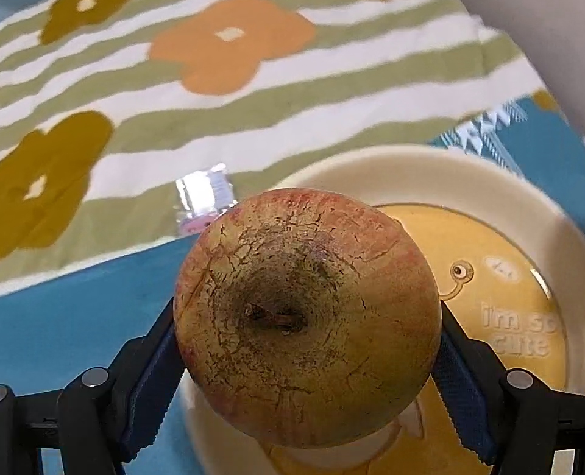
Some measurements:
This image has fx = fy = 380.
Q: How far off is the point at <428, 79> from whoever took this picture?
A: roughly 489 mm
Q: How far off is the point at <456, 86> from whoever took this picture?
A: roughly 480 mm
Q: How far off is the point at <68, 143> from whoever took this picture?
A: roughly 481 mm
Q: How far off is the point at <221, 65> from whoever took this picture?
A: roughly 541 mm
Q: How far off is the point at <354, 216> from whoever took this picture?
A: roughly 87 mm
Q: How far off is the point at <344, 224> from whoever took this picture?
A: roughly 85 mm
